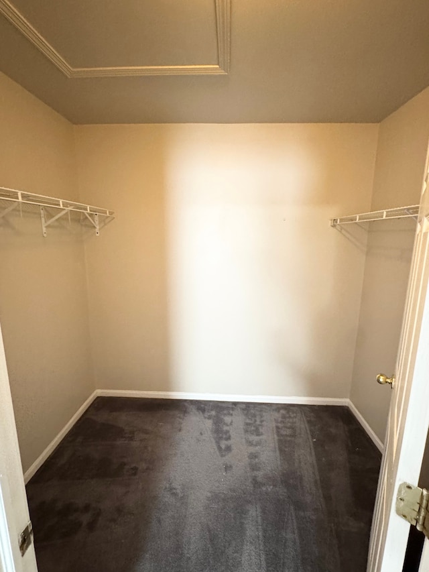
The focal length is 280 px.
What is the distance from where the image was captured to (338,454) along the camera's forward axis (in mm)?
1972

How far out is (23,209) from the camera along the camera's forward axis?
5.53 feet

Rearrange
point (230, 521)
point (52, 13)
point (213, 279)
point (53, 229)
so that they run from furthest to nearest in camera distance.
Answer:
point (213, 279) → point (53, 229) → point (230, 521) → point (52, 13)

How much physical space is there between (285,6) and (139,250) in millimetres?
1776

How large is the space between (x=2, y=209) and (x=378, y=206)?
2.52 m

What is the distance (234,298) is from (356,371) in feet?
4.06

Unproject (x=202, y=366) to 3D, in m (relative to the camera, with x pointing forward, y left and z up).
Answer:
(2.55, 0.11, -0.74)

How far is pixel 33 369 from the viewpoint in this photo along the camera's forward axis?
1.78 metres

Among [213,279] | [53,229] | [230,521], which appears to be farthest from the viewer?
[213,279]

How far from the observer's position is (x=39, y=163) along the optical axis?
1827 millimetres

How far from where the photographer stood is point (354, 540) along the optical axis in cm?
142

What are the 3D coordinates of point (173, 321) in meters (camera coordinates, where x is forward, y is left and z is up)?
(2.47, 0.36, -0.32)

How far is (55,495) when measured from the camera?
1646 millimetres

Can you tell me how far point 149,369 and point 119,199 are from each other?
1531 mm

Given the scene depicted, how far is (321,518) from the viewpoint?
1.52m

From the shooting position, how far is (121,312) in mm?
2482

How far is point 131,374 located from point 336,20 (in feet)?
8.95

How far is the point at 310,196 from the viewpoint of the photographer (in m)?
2.23

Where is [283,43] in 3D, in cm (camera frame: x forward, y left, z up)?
(127, -32, 111)

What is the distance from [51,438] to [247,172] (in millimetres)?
2482

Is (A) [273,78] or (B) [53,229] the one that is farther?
(B) [53,229]

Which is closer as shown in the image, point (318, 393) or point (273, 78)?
point (273, 78)
